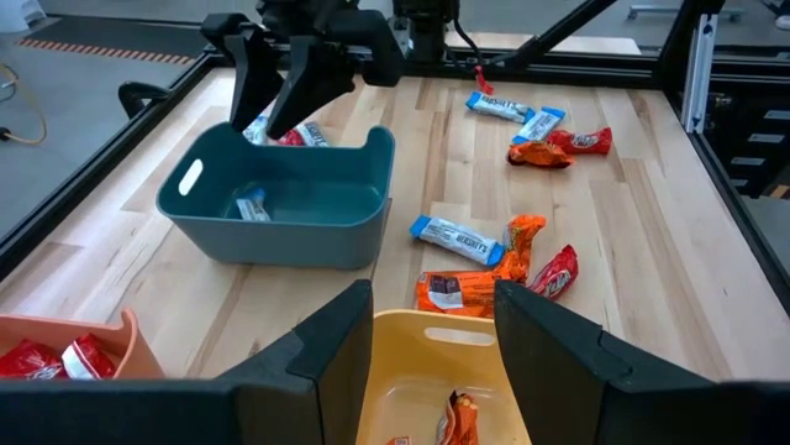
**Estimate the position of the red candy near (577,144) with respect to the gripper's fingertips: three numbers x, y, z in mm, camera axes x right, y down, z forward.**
208, -119, 376

